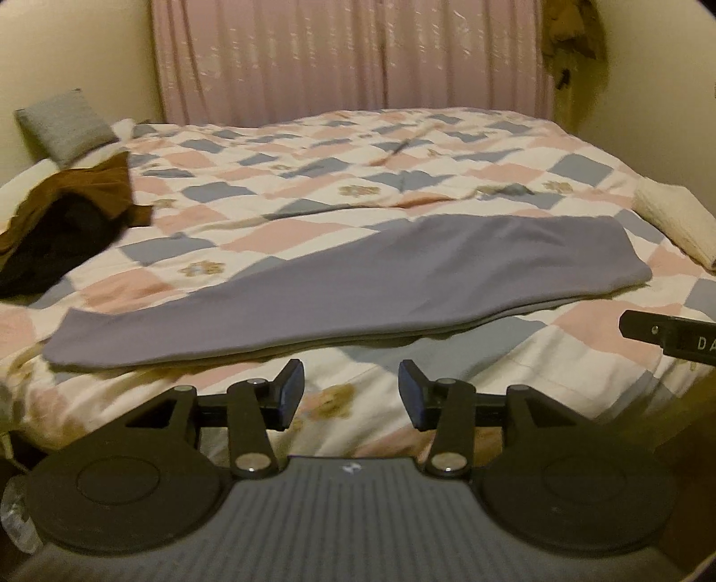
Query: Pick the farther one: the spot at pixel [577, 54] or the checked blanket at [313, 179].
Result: The spot at pixel [577, 54].
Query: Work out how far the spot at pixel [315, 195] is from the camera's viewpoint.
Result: Approx. 65.3 cm.
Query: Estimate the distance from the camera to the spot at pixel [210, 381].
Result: Approx. 28.1 cm.
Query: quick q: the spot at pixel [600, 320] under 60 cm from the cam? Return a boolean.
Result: True
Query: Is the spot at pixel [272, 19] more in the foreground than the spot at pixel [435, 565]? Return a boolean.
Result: False
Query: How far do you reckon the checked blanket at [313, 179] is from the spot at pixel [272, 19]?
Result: Approx. 154.5 cm.
